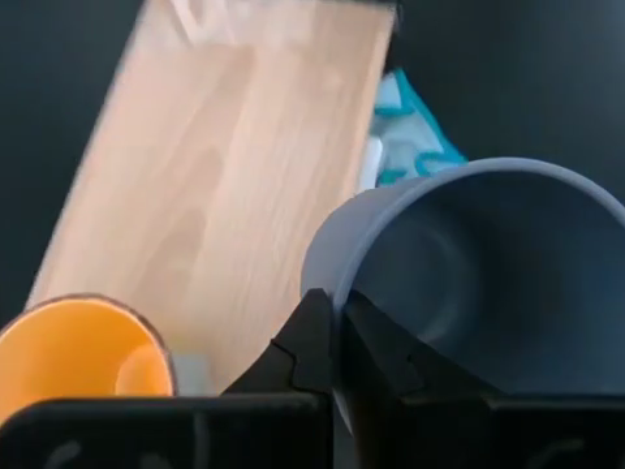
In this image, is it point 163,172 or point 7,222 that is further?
point 7,222

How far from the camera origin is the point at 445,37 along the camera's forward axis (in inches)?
14.54

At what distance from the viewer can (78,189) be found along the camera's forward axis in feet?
0.99

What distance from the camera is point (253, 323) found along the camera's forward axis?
272mm

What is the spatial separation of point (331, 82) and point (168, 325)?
0.687ft

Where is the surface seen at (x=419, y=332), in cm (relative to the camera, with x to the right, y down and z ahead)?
(4.4, 4.0, 17.4)

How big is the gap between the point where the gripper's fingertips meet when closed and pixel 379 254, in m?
0.07

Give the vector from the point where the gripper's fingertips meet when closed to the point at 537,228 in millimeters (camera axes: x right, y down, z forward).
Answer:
(62, -22, 20)

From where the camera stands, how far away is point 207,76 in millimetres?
323

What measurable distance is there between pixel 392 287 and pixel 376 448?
0.11 meters

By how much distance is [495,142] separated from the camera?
341 millimetres

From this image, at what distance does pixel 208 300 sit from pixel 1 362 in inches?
4.88

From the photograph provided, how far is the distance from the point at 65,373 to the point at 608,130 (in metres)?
0.41

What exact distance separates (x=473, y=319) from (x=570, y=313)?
0.04 m

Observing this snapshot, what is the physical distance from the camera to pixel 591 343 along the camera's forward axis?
12.0 cm

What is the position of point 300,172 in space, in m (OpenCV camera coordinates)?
(-0.009, -0.044, 0.299)

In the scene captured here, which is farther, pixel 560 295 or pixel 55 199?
pixel 55 199

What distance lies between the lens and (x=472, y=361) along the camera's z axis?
15.5cm

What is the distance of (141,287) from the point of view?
0.921 ft

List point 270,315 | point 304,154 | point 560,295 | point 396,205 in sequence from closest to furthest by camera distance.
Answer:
point 396,205
point 560,295
point 270,315
point 304,154

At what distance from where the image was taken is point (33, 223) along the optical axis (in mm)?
339

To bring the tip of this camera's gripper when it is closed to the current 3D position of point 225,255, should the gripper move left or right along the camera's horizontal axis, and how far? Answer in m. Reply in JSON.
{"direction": "left", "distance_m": 0.065}

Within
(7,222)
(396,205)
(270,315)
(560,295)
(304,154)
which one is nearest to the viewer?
(396,205)

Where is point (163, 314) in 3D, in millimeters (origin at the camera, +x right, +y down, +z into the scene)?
(-99, 53, 275)

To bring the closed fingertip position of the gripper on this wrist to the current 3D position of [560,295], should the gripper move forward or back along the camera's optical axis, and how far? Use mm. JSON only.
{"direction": "forward", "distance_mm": 21}

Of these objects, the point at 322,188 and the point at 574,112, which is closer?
the point at 322,188

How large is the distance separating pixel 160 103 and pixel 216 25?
0.08 m
